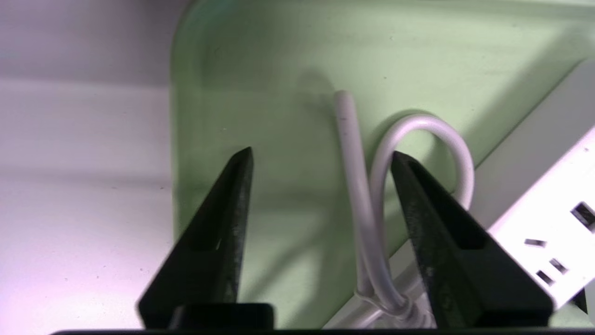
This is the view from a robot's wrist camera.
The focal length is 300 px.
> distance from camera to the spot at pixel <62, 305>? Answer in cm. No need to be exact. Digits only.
15
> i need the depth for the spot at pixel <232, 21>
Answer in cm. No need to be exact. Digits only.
12
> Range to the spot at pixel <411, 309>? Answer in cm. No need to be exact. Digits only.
10
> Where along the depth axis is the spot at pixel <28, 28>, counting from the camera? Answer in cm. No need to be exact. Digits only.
12
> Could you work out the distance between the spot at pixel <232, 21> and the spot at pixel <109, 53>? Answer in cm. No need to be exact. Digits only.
5
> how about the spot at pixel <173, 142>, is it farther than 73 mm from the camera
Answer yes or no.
Yes.
